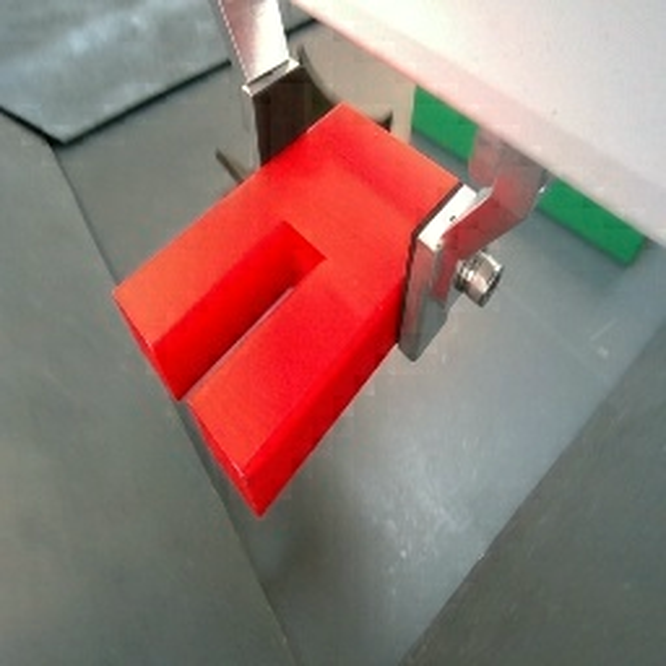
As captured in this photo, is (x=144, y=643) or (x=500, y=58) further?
(x=144, y=643)

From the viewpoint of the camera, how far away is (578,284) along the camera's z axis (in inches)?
12.88

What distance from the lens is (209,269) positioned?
0.432ft

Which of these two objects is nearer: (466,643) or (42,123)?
(466,643)

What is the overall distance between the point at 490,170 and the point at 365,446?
7.57 inches

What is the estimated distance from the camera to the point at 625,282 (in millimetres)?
326

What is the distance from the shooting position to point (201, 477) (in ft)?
0.82

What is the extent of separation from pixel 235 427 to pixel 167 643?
11.8 cm

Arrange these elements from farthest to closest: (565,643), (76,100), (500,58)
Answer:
(76,100) > (565,643) > (500,58)

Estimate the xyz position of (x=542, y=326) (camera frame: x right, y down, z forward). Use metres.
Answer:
(0.167, -0.004, 0.310)

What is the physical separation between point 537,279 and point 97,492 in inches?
12.99

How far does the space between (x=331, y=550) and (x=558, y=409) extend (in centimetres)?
17.0

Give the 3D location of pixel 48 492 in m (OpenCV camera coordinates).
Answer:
(-0.131, 0.057, 0.189)

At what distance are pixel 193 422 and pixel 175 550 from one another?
8.7cm

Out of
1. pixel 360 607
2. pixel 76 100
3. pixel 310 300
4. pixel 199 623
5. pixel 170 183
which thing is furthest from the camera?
pixel 76 100

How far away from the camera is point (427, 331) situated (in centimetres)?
13.4

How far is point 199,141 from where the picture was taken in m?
0.44

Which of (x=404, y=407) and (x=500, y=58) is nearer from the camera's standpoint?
(x=500, y=58)

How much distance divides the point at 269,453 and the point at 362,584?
0.16 meters

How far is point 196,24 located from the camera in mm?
498

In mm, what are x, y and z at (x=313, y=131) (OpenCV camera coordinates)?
(-5, -61, 163)

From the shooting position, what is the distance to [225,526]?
0.24 meters

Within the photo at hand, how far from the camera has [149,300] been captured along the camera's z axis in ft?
0.42
